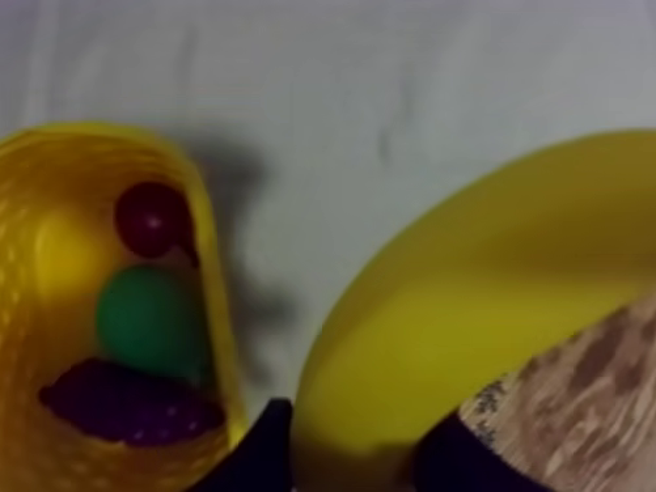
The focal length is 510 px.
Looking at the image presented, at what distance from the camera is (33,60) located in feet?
1.128

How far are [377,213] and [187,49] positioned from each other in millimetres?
187

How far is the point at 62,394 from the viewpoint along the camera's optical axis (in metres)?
0.286

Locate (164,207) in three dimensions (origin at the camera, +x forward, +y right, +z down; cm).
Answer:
(29.2, -9.8, -2.3)

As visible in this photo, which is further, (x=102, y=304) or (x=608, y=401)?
(x=608, y=401)

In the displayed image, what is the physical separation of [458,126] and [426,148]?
31mm

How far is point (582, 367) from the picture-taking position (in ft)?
1.138

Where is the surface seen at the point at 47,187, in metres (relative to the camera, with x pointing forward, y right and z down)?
(0.298, -0.186, -0.039)

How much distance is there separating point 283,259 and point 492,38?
0.233m

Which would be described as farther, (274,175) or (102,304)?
(274,175)

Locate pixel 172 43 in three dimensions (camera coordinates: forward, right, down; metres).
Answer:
(0.346, -0.117, -0.152)

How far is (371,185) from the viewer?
35.6cm

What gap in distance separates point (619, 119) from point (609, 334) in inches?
6.86

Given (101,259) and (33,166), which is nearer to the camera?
(33,166)

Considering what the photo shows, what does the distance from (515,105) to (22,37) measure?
40.4 cm

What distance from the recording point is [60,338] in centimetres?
32.6

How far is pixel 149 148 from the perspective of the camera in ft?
0.818

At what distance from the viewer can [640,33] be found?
1.162 feet

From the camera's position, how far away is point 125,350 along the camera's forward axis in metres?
0.284

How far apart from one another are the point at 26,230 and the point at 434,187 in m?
0.295

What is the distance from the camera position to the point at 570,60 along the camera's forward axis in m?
0.355
